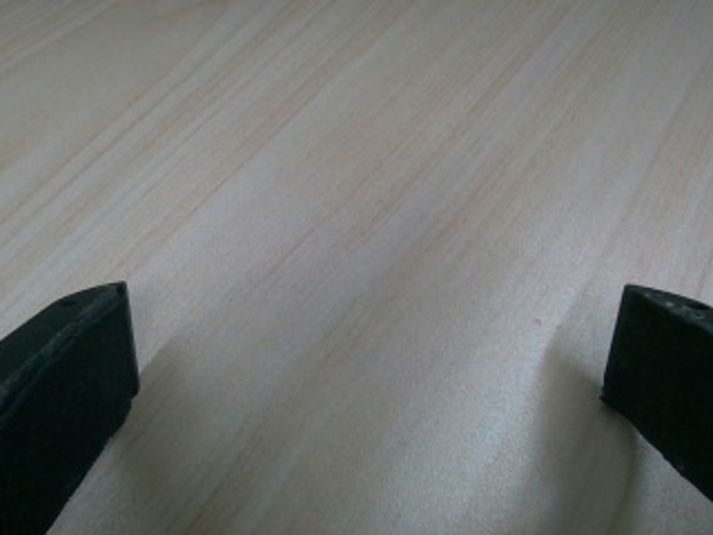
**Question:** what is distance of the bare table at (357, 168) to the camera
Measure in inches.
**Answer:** Estimated at 4.7 in.

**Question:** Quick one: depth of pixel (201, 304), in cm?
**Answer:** I'd estimate 10.2 cm.

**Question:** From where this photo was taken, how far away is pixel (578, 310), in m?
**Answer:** 0.107 m from the camera.

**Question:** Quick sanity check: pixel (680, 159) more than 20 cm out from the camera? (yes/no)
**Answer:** No.

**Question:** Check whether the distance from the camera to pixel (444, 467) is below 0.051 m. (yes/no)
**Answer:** No.

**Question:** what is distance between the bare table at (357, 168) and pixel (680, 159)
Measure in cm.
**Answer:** Straight line: 8.2 cm.

